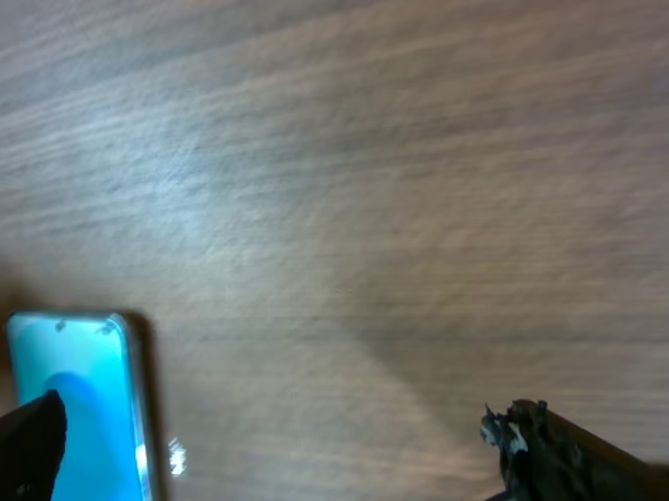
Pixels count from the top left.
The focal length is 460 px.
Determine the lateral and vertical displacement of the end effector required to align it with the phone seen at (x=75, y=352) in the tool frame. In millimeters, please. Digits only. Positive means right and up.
-87, -43
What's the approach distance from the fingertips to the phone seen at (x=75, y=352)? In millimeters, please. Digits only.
80
